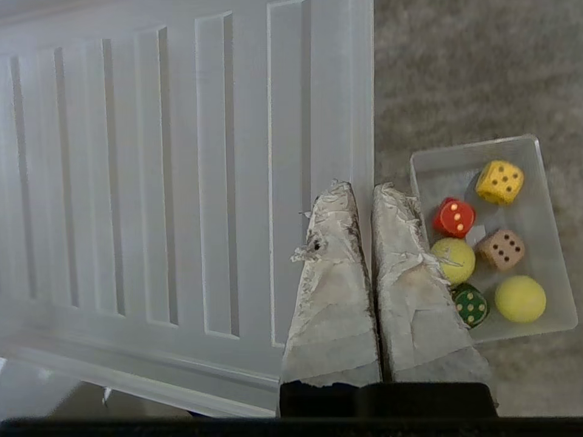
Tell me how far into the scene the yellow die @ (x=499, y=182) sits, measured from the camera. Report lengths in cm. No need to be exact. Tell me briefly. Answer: 54 centimeters.
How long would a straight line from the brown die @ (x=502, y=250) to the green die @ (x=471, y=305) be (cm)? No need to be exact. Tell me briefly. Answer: Straight line: 9 centimeters.
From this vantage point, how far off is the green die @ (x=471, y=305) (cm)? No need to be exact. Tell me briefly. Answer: Roughly 52 centimeters.
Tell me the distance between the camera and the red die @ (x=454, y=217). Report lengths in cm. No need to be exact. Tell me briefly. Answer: Looks like 54 centimeters.
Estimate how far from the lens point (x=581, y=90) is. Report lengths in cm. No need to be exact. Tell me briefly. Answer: Around 59 centimeters.
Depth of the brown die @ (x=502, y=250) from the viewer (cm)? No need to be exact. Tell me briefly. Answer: Close to 52 centimeters.
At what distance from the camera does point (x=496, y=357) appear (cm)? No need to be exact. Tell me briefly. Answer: Maybe 56 centimeters.
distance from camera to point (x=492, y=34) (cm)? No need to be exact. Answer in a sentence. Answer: Point (x=492, y=34) sits about 62 centimeters away.
